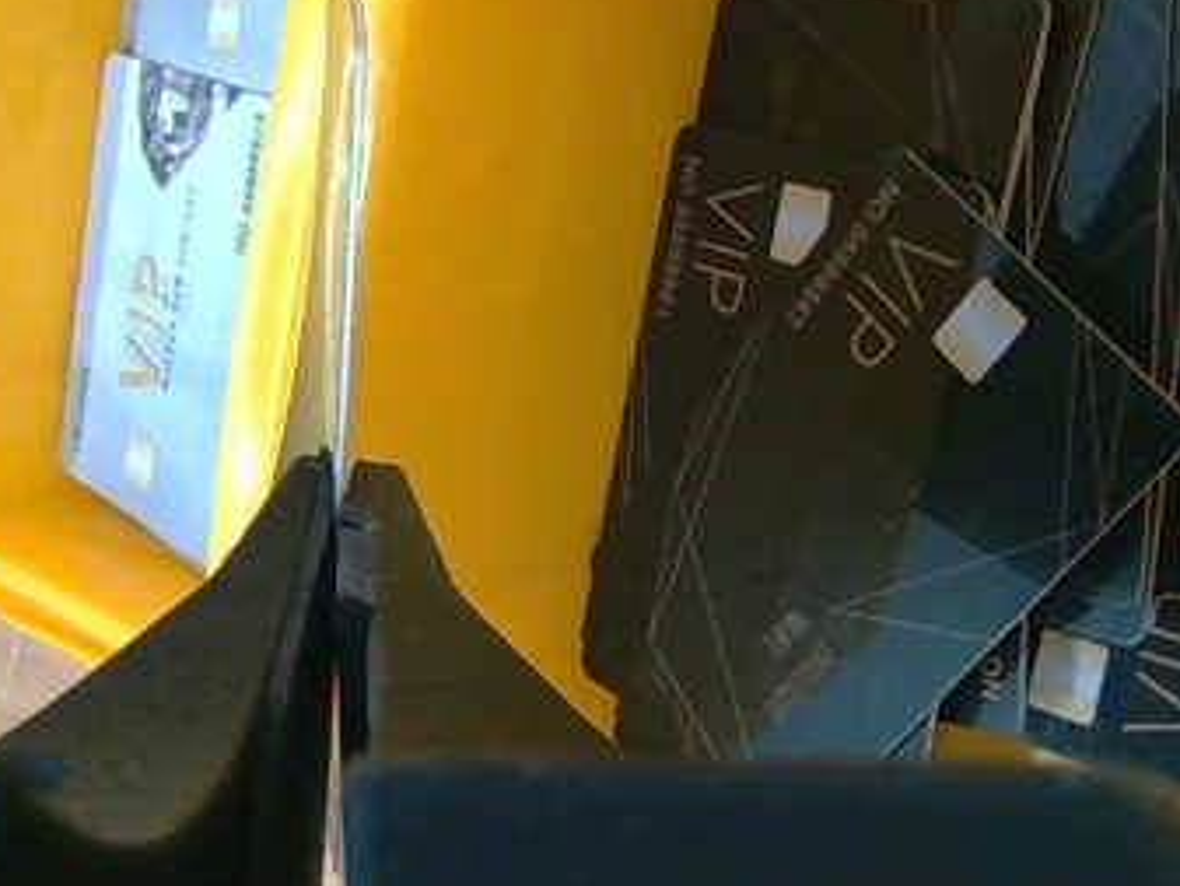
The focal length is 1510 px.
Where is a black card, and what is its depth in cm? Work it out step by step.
Location: (947, 432)
Edges: (746, 381), (1005, 628)
Span in pixels = sqrt((1005 - 746)^2 + (628 - 381)^2) = 358 px
Actual span ≈ 4.7 cm
Depth = focal length * actual span / span in pixels = 1510 * 4.7 / 358 = 19.8 cm
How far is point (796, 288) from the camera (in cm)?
20.6
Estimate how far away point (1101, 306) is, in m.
0.18
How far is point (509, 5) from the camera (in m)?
0.19
